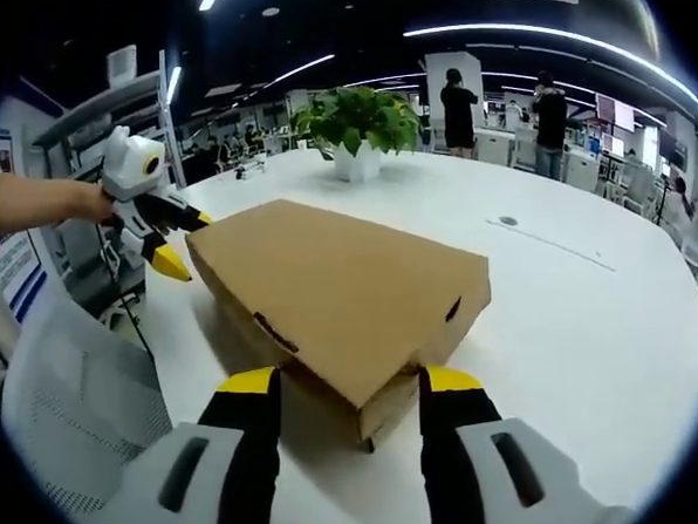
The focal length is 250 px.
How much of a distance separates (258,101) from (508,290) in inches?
279.35

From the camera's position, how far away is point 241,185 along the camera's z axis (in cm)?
93.3

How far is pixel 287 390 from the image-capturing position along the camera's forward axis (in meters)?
0.193

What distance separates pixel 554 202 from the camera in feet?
1.616

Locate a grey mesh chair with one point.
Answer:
(72, 385)

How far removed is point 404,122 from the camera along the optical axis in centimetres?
60.2

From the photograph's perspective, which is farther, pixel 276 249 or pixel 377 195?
pixel 377 195

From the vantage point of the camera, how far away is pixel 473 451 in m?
0.044

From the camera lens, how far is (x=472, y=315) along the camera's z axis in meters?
0.159

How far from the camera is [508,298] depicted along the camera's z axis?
0.254 metres

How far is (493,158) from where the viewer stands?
2430 mm

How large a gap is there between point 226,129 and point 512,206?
6.912m

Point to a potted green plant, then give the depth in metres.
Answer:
(358, 120), 0.573 metres

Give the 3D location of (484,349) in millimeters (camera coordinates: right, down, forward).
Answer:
(132, 86, 204)

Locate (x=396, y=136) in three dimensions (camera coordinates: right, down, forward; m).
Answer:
(0.133, -0.350, 0.618)

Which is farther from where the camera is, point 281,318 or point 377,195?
point 377,195

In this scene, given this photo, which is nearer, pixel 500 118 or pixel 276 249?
pixel 276 249

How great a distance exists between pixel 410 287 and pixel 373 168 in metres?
0.640

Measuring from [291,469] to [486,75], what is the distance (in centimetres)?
682.4
